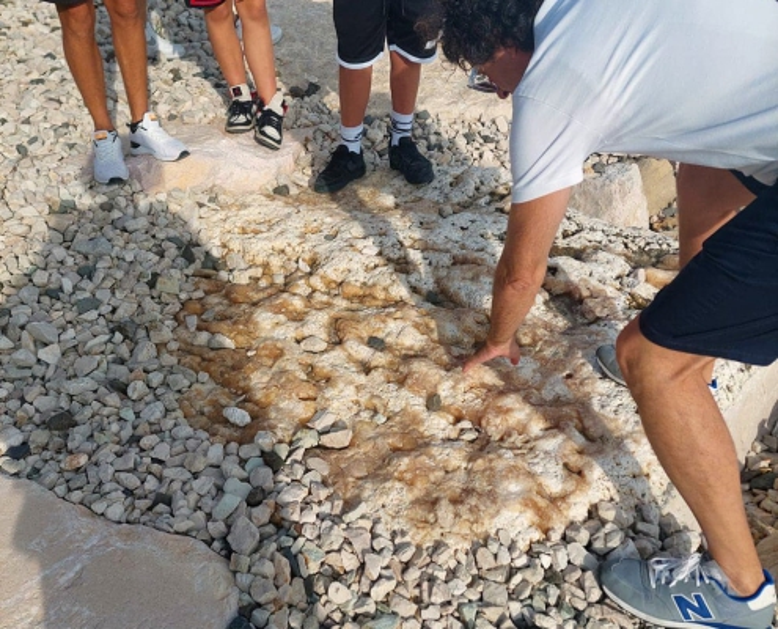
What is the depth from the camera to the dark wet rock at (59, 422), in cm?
257.4
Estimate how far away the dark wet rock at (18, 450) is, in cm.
249.6
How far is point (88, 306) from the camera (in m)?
3.055
